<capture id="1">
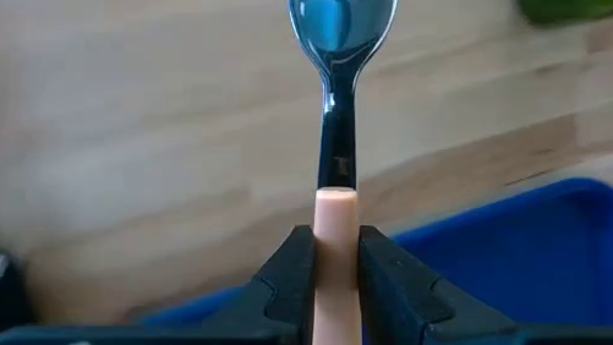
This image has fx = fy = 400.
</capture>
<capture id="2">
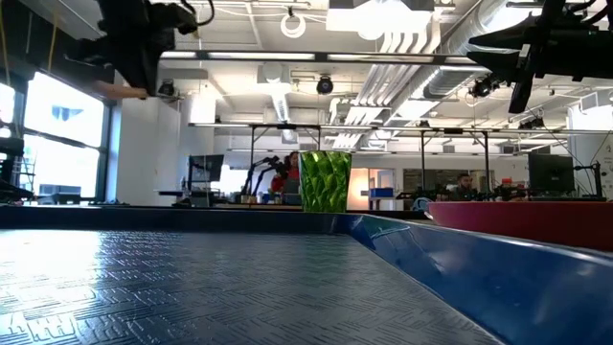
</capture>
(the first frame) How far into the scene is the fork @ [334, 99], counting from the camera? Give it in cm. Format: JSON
{"value_cm": 10.3}

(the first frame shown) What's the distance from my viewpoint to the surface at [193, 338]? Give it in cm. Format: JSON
{"value_cm": 3.5}

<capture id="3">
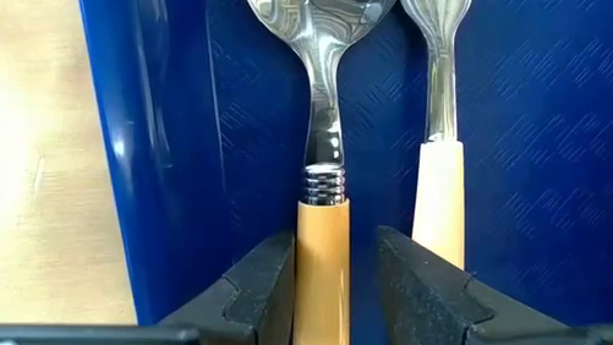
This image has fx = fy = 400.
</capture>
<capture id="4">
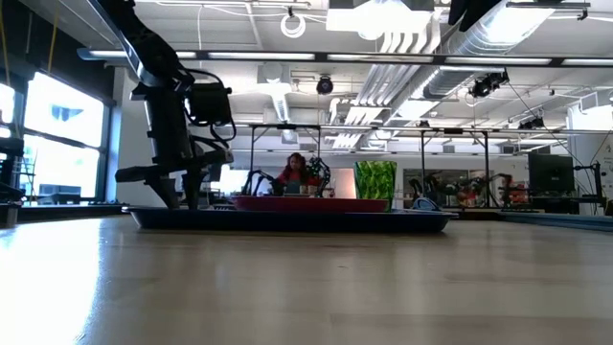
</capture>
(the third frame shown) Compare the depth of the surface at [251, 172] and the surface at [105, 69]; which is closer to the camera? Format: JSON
{"value": "surface at [105, 69]"}

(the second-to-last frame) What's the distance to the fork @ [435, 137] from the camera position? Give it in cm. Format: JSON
{"value_cm": 9.8}

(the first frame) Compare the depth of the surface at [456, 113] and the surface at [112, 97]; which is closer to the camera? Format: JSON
{"value": "surface at [112, 97]"}

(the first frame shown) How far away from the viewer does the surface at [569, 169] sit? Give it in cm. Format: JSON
{"value_cm": 34.2}

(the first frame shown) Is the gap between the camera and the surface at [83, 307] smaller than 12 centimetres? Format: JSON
{"value": false}

